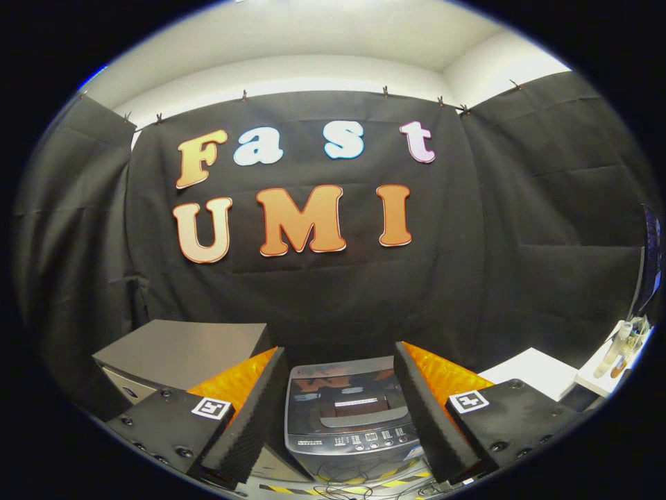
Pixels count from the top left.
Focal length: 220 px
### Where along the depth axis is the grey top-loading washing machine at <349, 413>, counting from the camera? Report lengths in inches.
Roughly 17.4 inches.

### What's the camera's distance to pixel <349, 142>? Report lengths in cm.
Roughly 95.4 centimetres.

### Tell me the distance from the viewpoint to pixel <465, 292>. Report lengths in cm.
Roughly 100.7 centimetres.

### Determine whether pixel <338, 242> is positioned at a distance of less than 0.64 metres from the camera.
No.

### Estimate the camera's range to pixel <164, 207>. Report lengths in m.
Roughly 0.836 metres.

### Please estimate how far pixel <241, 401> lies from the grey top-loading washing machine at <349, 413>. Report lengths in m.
Roughly 0.570 metres.

